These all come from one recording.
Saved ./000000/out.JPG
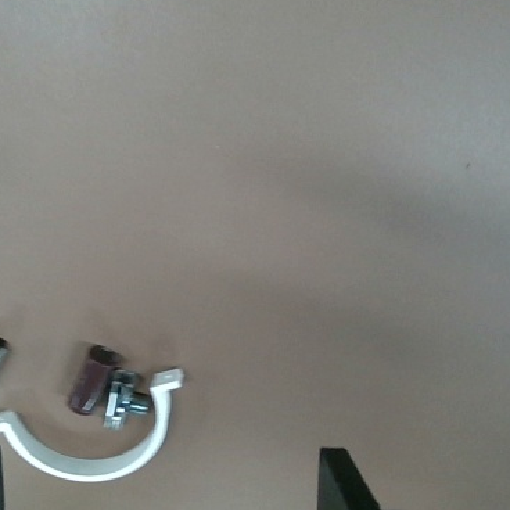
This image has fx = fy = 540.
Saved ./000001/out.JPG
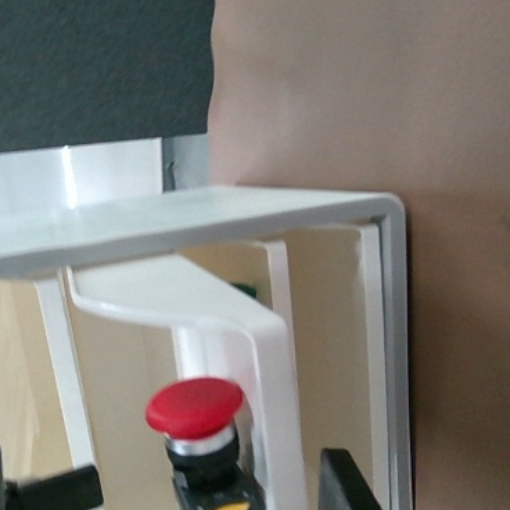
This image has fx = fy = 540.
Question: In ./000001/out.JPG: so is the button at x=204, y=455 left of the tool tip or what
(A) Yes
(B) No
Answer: B

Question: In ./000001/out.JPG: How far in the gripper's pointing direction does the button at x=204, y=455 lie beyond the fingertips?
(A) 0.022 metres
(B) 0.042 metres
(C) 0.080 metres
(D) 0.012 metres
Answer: B

